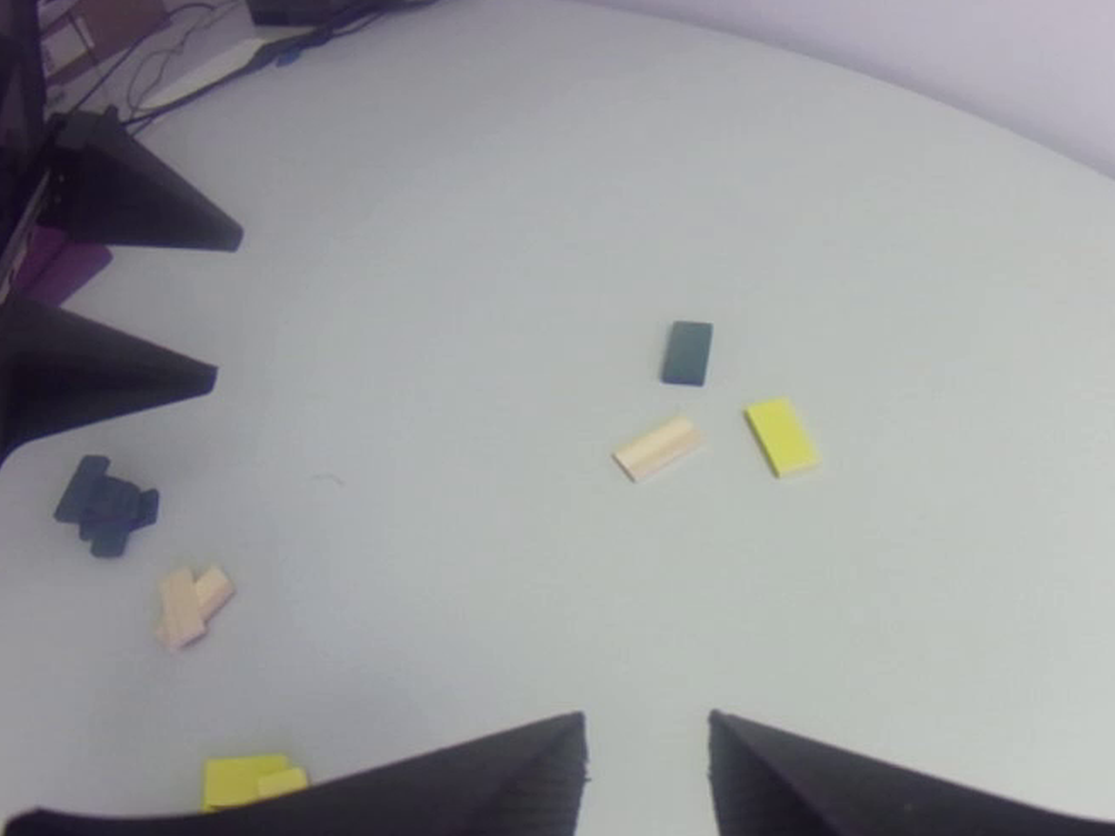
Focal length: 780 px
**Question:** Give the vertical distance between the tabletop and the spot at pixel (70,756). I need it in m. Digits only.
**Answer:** 0.000

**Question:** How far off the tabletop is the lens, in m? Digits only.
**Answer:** 0.292

